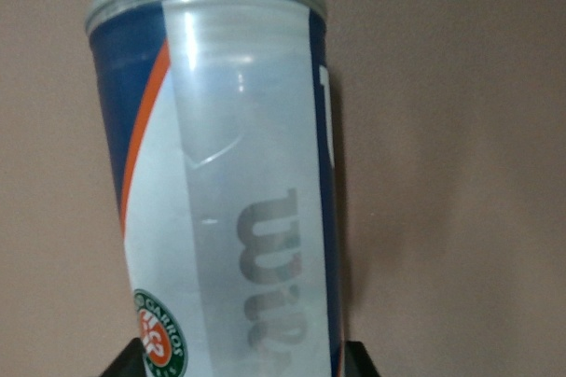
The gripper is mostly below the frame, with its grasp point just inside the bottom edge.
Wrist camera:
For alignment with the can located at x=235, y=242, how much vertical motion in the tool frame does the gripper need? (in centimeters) Up by 6.4 centimeters
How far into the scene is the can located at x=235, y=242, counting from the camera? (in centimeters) 9.6 centimeters
